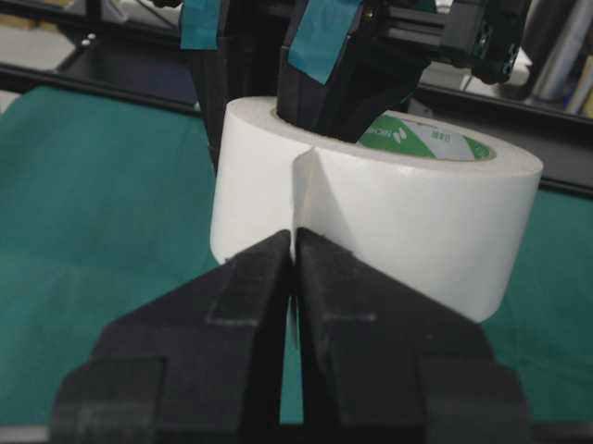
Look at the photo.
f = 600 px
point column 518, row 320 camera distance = 18.7 inches
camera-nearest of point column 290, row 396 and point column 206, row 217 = Point column 290, row 396
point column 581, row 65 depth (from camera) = 112.3 inches
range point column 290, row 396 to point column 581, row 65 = 116.6 inches
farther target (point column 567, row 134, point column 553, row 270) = Point column 567, row 134
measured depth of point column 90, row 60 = 27.7 inches
